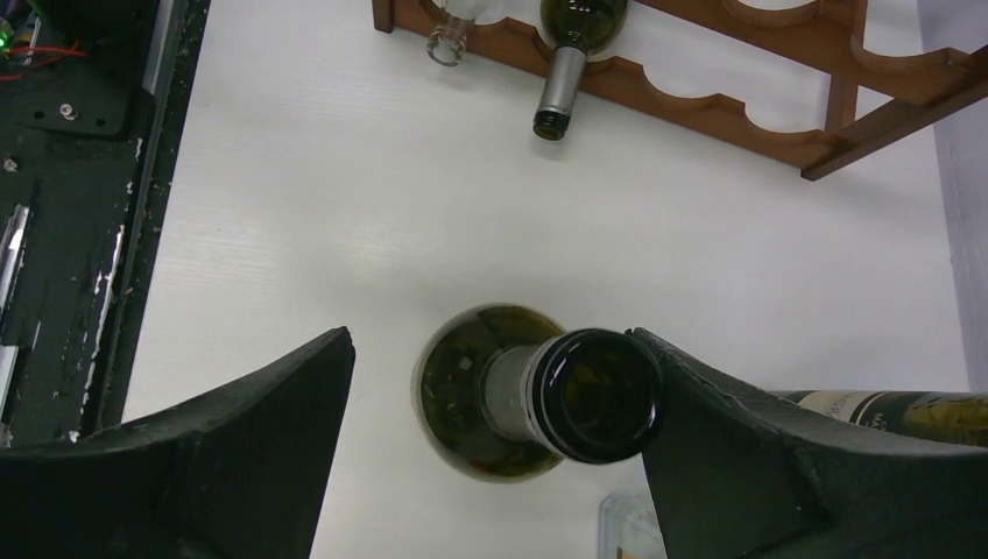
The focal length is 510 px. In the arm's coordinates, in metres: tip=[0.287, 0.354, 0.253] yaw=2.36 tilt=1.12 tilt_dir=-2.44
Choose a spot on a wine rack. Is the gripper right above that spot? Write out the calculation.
Wine rack: pixel (934, 82)
Spot straight below the gripper: (466, 350)
Error right in the picture ≈ 0.331 m
Error up in the picture ≈ 0.195 m
Picture right, in the arm's axes = (cos(yaw), sin(yaw)) = (cos(2.36), sin(2.36)) = (-0.710, 0.704)
Picture up, in the arm's axes = (-sin(yaw), cos(yaw)) = (-0.704, -0.710)
Move = error right × picture right + error up × picture up = 0.331 × (-0.710, 0.704) + 0.195 × (-0.704, -0.710) = (-0.372, 0.095) m
Target = tip + move = (0.287, 0.354) + (-0.372, 0.095) = (-0.085, 0.449) m
Distance to move = √((-0.372)² + 0.095²) = 0.384 m
Lined up (within 0.02 m)? 0.384 ≥ 0.02, so no
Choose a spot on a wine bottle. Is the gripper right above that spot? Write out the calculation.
Wine bottle: pixel (938, 416)
Spot straight below the gripper: (466, 350)
Error right in the picture ≈ 0.253 m
Error up in the picture ≈ -0.026 m
Picture right, in the arm's axes = (cos(yaw), sin(yaw)) = (cos(2.36), sin(2.36)) = (-0.710, 0.704)
Picture up, in the arm's axes = (-sin(yaw), cos(yaw)) = (-0.704, -0.710)
Move = error right × picture right + error up × picture up = 0.253 × (-0.710, 0.704) + (-0.026) × (-0.704, -0.710) = (-0.161, 0.197) m
Target = tip + move = (0.287, 0.354) + (-0.161, 0.197) = (0.126, 0.551) m
Distance to move = √((-0.161)² + 0.197²) = 0.254 m
Lined up (within 0.02 m)? 0.254 ≥ 0.02, so no
